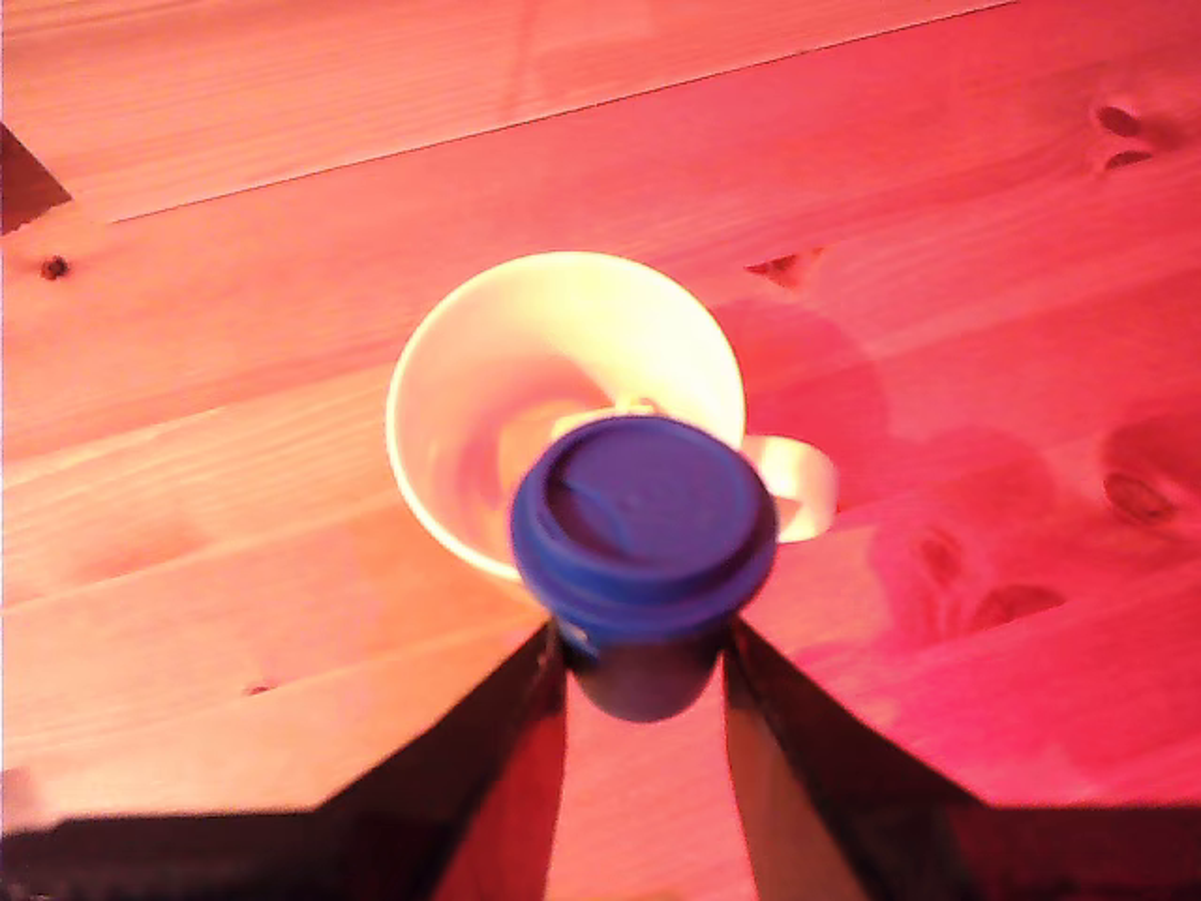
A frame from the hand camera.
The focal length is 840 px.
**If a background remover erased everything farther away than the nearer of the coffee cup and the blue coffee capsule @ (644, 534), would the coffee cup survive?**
No.

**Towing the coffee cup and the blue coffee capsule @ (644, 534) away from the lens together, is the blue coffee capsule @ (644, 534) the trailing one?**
Yes.

